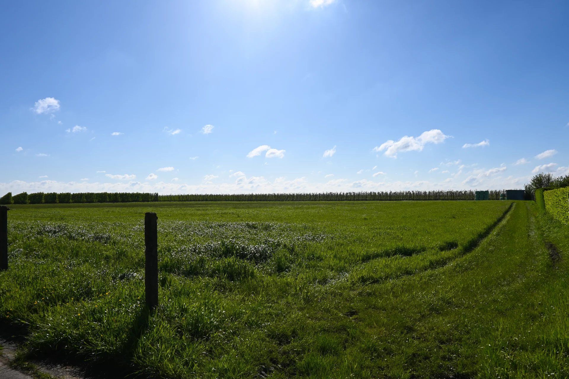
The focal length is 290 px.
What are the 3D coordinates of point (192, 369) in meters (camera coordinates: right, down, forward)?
(-1.30, 2.54, 4.13)

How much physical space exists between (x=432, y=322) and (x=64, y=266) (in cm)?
967

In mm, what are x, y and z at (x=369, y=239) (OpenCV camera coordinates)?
(4094, 2391, 13984)

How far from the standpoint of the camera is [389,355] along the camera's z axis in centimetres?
478

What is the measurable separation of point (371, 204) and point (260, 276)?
54016 mm

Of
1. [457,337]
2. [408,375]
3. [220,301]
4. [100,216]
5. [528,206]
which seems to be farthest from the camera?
[528,206]

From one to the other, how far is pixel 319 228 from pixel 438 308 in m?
10.6

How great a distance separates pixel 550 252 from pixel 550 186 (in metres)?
40.2

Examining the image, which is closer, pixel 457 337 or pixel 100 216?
pixel 457 337

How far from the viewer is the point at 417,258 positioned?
1080 centimetres

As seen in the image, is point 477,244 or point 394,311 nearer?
point 394,311

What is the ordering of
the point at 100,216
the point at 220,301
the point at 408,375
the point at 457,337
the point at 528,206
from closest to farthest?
the point at 408,375
the point at 457,337
the point at 220,301
the point at 100,216
the point at 528,206

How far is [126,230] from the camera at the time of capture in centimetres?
1512

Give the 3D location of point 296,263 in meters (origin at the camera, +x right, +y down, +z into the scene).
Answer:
(0.40, 2.49, 9.88)

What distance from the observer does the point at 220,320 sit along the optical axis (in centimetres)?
545

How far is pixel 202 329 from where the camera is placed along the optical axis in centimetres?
508

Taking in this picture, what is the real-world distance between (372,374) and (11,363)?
538cm

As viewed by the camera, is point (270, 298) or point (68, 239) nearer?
point (270, 298)

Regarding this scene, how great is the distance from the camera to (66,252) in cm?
1005

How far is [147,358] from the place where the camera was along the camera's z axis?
4.24m

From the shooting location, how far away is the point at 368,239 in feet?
45.5

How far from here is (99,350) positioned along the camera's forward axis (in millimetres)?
4559

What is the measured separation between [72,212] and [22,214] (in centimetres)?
477
